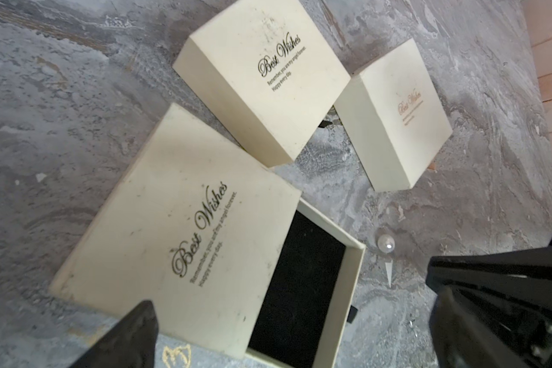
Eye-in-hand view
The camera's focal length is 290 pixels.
[request] Hey, how wide's the small box at x=259, y=65 (m)?
[reply] Around 0.083 metres, I'd say.
[request] What's the depth to the small box at x=259, y=65 (m)?
[reply] 0.156 metres.
